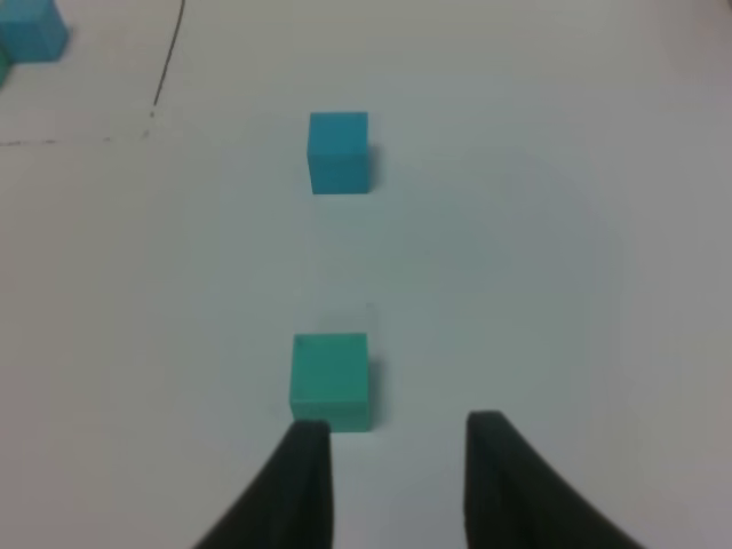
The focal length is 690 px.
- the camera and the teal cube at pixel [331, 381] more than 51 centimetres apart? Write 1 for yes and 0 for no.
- 0
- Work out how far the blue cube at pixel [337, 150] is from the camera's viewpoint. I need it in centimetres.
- That's 45.3 centimetres.
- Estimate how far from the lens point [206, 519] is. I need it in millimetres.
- 348 millimetres or so.
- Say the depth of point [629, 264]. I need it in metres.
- The depth is 0.442 metres.
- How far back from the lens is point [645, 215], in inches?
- I'd say 18.4 inches.
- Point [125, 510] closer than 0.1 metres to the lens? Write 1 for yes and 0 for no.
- 0
